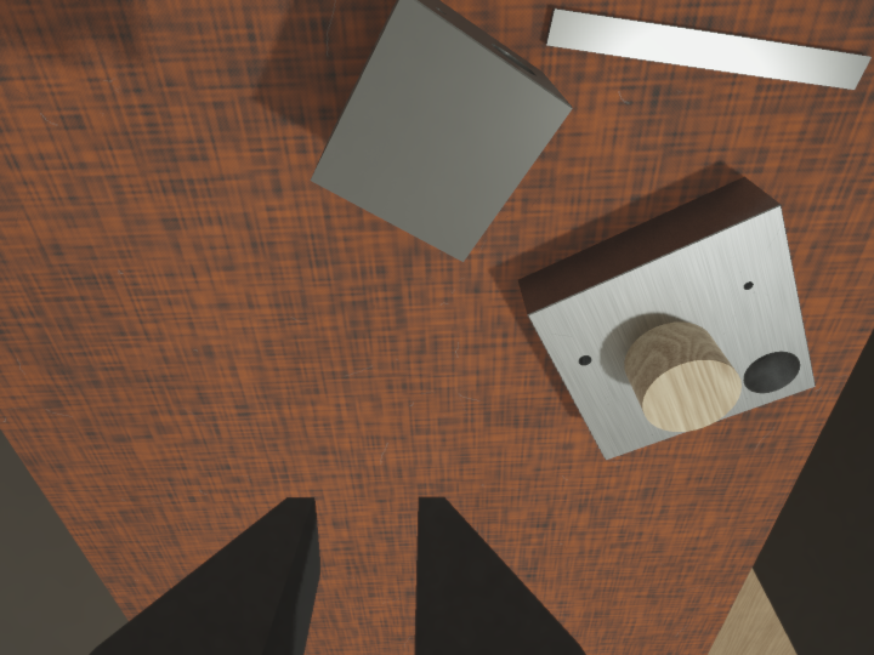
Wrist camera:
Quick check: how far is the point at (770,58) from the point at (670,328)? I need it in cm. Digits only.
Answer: 12
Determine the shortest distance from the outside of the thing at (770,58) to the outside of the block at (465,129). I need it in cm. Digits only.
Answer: 1
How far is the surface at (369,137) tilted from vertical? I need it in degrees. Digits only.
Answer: 90
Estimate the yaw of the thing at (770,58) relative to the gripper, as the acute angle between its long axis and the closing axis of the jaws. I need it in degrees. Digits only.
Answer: 7
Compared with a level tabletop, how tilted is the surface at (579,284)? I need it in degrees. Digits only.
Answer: 89
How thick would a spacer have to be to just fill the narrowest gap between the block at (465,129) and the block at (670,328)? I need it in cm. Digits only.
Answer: 5
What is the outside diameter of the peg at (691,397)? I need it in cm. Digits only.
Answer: 4
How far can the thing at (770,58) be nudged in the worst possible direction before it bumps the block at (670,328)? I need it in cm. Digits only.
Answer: 4
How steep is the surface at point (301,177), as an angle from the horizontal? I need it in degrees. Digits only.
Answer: 0
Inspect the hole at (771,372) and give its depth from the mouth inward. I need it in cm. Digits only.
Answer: 2
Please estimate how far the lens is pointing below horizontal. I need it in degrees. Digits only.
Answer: 55
